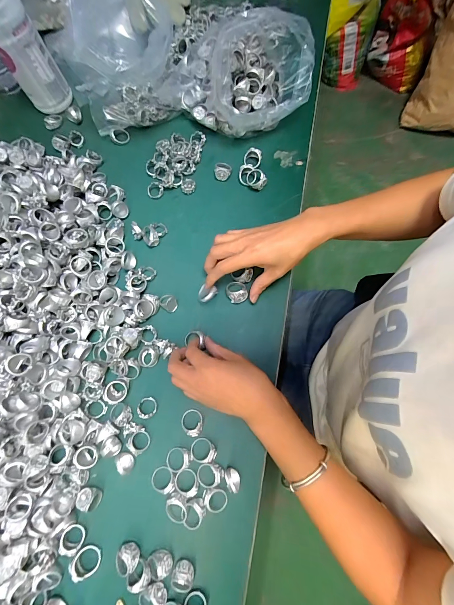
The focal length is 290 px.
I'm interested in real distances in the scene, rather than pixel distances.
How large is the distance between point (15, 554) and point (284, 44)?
2.278 feet

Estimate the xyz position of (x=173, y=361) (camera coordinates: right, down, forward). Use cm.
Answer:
(-6.2, 6.8, 33.8)

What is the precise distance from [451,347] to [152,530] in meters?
0.356

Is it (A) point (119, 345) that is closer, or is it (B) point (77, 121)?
(A) point (119, 345)

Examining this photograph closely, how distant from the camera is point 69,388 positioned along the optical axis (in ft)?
1.168

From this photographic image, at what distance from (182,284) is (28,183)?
0.242 meters

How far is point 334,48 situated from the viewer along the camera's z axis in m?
1.320

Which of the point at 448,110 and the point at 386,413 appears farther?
the point at 448,110

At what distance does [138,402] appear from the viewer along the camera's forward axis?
1.199ft

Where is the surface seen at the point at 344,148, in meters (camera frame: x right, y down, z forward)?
(0.534, -0.698, 1.318)

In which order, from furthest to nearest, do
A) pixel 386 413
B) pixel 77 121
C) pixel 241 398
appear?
1. pixel 77 121
2. pixel 241 398
3. pixel 386 413

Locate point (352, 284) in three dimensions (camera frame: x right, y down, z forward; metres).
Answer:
(0.411, -0.059, 0.956)

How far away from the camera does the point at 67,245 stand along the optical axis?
1.234ft

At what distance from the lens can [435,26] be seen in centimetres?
123.6

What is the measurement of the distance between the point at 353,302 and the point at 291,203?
20.9 cm

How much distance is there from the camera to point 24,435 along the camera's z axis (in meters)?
0.320

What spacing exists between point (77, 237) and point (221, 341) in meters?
0.233

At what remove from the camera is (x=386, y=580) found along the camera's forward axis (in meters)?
0.256

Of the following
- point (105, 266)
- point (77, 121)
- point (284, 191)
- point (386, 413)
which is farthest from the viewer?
point (77, 121)

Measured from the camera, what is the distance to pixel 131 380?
1.211 ft

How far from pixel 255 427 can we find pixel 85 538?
0.228 meters

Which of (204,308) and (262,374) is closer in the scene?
(262,374)

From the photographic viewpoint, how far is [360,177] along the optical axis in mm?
1294
